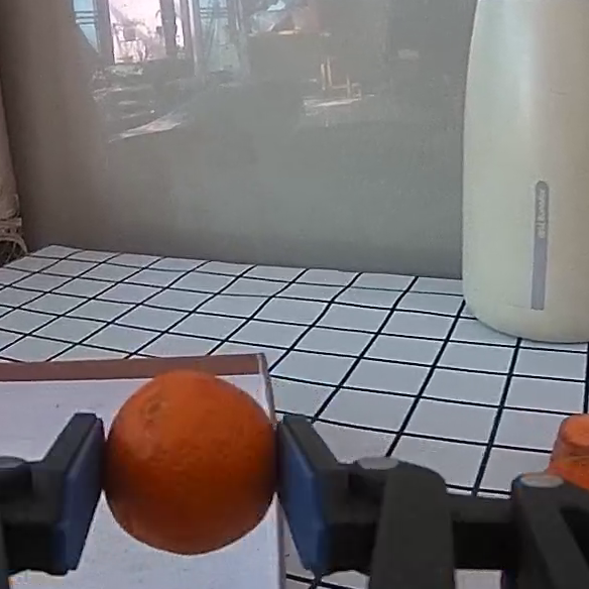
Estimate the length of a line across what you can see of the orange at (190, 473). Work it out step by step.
Actual size ≈ 3.3 cm
Opposite edges: (190, 371), (190, 554)
Size in the image = 554 − 371 = 183 px
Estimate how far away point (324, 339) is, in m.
0.480
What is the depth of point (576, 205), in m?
0.402
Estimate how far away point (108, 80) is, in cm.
71.6
